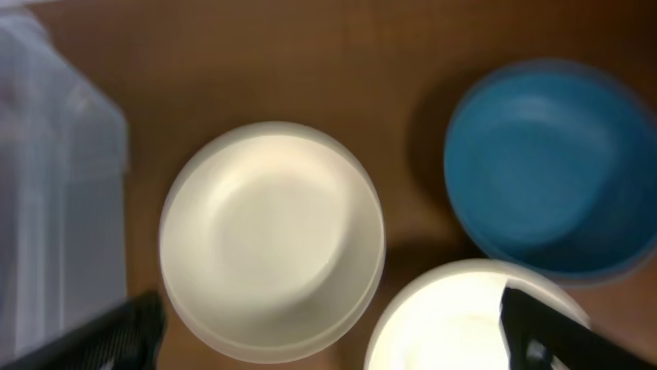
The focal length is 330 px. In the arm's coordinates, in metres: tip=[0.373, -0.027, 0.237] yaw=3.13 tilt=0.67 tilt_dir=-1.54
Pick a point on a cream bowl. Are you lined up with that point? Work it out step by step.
Cream bowl: pixel (273, 238)
Spot straight below the gripper: (334, 276)
Error right in the image ≈ -0.063 m
Error up in the image ≈ 0.037 m
Image right, in the arm's axes = (cos(yaw), sin(yaw)) = (cos(3.13), sin(3.13)) = (-1.000, 0.012)
Image up, in the arm's axes = (-sin(yaw), cos(yaw)) = (-0.012, -1.000)
Move = error right * image right + error up * image up = -0.063 * (-1.000, 0.012) + 0.037 * (-0.012, -1.000) = (0.063, -0.038) m
New position = tip + move = (0.373, -0.027) + (0.063, -0.038) = (0.436, -0.065) m
Length of the move = sqrt(0.063^2 + (-0.038)^2) = 0.074 m
Lined up (within 0.02 m)? 0.074 >= 0.02, so no
